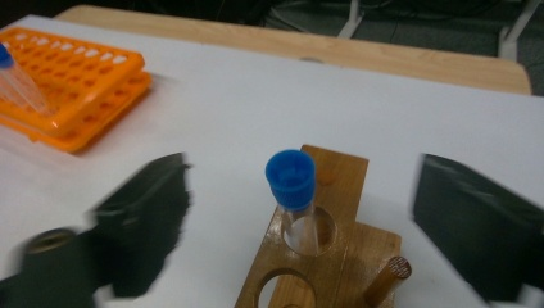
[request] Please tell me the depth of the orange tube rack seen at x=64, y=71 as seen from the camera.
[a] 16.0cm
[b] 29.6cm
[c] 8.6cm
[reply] b
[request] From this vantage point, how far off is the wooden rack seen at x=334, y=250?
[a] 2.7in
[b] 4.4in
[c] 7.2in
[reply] b
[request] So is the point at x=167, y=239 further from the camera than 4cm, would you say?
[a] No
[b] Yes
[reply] b
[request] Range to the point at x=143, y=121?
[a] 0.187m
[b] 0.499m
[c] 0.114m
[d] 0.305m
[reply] d
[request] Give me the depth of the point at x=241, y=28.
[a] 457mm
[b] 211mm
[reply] a
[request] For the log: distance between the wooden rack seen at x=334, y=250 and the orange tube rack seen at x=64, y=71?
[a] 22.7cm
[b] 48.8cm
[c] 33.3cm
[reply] c
